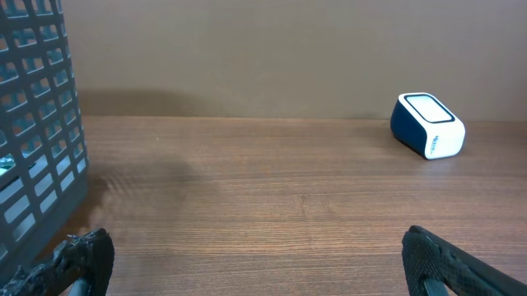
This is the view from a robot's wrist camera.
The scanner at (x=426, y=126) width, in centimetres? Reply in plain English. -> 14.0 cm or so.
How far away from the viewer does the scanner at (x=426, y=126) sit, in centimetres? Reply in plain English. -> It's 47.1 cm away.
